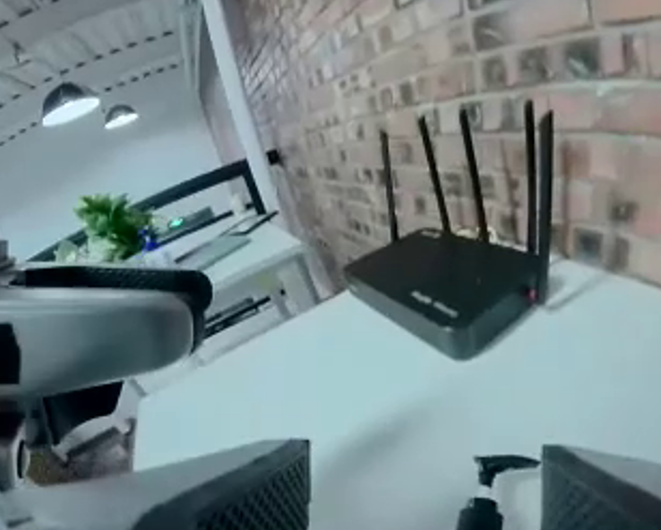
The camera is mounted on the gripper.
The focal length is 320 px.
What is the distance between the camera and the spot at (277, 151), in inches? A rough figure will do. approx. 68 in
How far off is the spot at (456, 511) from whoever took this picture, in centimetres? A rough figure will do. approx. 17 cm
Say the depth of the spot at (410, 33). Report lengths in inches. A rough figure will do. approx. 19 in
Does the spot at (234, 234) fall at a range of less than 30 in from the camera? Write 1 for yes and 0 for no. 0
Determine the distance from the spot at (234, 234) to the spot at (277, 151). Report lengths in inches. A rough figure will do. approx. 32 in
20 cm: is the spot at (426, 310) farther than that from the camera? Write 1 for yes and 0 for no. 1
